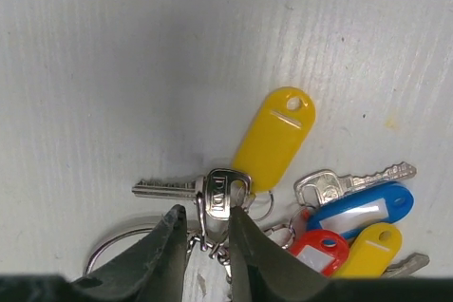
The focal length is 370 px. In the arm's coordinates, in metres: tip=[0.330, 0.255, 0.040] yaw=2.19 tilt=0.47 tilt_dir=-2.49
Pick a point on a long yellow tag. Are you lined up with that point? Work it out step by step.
Long yellow tag: pixel (284, 120)
Going straight down, the gripper lands at: (208, 196)
Error right in the image ≈ 0.032 m
Error up in the image ≈ 0.034 m
Image right, in the arm's axes = (cos(yaw), sin(yaw)) = (cos(2.19), sin(2.19)) = (-0.580, 0.814)
Image up, in the arm's axes = (-sin(yaw), cos(yaw)) = (-0.814, -0.580)
Move = error right * image right + error up * image up = 0.032 * (-0.580, 0.814) + 0.034 * (-0.814, -0.580) = (-0.046, 0.006) m
Target = tip + move = (0.330, 0.255) + (-0.046, 0.006) = (0.284, 0.261) m
Distance to move = sqrt((-0.046)^2 + 0.006^2) = 0.046 m
Lined up (within 0.02 m)? 0.046 >= 0.02, so no
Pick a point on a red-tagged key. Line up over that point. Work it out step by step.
Red-tagged key: pixel (322, 249)
Going straight down, the gripper lands at: (208, 196)
Error right in the image ≈ 0.052 m
Error up in the image ≈ -0.022 m
Image right, in the arm's axes = (cos(yaw), sin(yaw)) = (cos(2.19), sin(2.19)) = (-0.580, 0.814)
Image up, in the arm's axes = (-sin(yaw), cos(yaw)) = (-0.814, -0.580)
Move = error right * image right + error up * image up = 0.052 * (-0.580, 0.814) + (-0.022) * (-0.814, -0.580) = (-0.012, 0.055) m
Target = tip + move = (0.330, 0.255) + (-0.012, 0.055) = (0.318, 0.310) m
Distance to move = sqrt((-0.012)^2 + 0.055^2) = 0.056 m
Lined up before moving (within 0.02 m)? 0.056 >= 0.02, so no
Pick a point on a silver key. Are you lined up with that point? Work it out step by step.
Silver key: pixel (330, 187)
Going straight down, the gripper lands at: (208, 196)
Error right in the image ≈ 0.056 m
Error up in the image ≈ 0.002 m
Image right, in the arm's axes = (cos(yaw), sin(yaw)) = (cos(2.19), sin(2.19)) = (-0.580, 0.814)
Image up, in the arm's axes = (-sin(yaw), cos(yaw)) = (-0.814, -0.580)
Move = error right * image right + error up * image up = 0.056 * (-0.580, 0.814) + 0.002 * (-0.814, -0.580) = (-0.034, 0.044) m
Target = tip + move = (0.330, 0.255) + (-0.034, 0.044) = (0.296, 0.299) m
Distance to move = sqrt((-0.034)^2 + 0.044^2) = 0.056 m
Lined up (within 0.02 m)? 0.056 >= 0.02, so no
